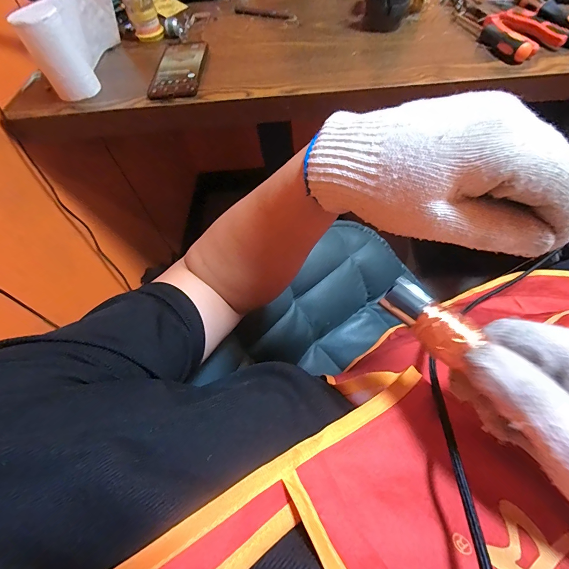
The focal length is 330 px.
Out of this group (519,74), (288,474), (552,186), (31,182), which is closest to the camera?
(552,186)

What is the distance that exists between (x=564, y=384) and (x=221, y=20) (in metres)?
0.774

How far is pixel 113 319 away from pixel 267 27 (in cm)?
59.7

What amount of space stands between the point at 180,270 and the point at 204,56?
0.418 m

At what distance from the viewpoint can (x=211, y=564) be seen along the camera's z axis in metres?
0.142

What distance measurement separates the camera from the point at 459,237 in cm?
18.2

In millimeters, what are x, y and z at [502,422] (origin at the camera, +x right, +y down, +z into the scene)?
(126, 80, 187)

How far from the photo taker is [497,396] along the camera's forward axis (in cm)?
15.9

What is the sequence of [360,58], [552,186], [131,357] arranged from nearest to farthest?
[552,186], [131,357], [360,58]

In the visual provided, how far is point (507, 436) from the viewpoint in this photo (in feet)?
0.613

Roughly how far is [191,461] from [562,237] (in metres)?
0.240

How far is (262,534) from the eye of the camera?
160 mm

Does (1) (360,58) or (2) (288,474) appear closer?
(2) (288,474)

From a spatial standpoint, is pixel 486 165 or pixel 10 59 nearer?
pixel 486 165

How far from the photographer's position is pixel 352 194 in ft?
0.649

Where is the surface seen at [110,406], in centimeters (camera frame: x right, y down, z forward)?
(-10.8, 7.5, 20.9)

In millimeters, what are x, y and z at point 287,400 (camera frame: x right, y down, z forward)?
(3, 91, 259)

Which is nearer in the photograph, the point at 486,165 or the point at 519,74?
the point at 486,165

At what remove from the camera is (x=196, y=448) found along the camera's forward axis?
205 millimetres

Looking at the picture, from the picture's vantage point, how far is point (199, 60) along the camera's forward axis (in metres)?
0.526

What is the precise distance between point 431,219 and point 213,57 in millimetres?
551

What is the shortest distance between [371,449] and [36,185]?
2.258 ft

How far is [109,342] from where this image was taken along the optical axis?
0.260 meters
